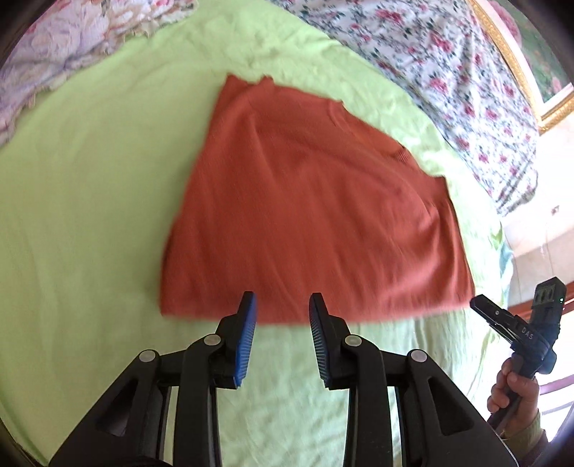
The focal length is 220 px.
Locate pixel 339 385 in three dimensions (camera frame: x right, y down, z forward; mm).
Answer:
(20, 52, 65)

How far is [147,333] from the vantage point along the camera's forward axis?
0.391 ft

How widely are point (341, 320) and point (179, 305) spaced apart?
103mm

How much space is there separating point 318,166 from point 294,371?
19.6cm

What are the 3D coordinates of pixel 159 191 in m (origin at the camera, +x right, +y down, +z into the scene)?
(-0.099, -0.039, 0.152)

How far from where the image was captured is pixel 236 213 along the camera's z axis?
0.546 ft

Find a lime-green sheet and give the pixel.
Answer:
(90, 215)

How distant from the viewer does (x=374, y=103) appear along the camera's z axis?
316 millimetres

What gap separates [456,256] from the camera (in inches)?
11.40

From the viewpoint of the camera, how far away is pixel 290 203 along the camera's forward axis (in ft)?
0.630

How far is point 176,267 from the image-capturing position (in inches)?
5.38

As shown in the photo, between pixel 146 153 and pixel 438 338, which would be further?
pixel 438 338

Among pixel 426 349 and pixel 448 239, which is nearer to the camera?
pixel 426 349

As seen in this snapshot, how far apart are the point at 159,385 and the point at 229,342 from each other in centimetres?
3.3

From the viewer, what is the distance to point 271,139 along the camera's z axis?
8.21 inches

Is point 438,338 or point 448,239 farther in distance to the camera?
point 448,239

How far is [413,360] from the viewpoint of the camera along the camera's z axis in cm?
6.3

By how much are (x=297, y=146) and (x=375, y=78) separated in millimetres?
266
